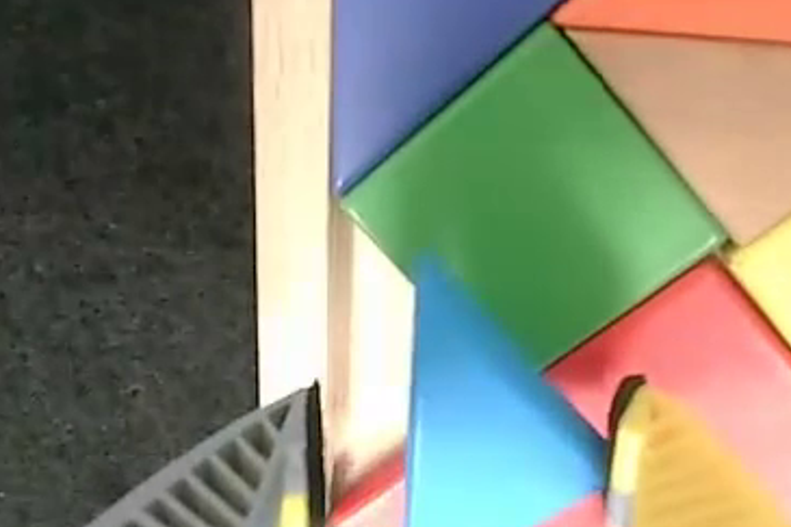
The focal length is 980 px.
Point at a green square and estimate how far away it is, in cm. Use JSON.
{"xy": [538, 204], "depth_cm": 13.0}
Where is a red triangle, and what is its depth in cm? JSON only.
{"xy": [766, 432], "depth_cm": 13.8}
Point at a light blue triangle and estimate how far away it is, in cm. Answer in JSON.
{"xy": [486, 456], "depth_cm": 12.3}
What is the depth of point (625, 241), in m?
0.130
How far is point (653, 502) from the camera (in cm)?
10.3
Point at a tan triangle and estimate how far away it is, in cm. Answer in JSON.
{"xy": [783, 131], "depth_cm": 12.2}
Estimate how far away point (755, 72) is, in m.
0.120
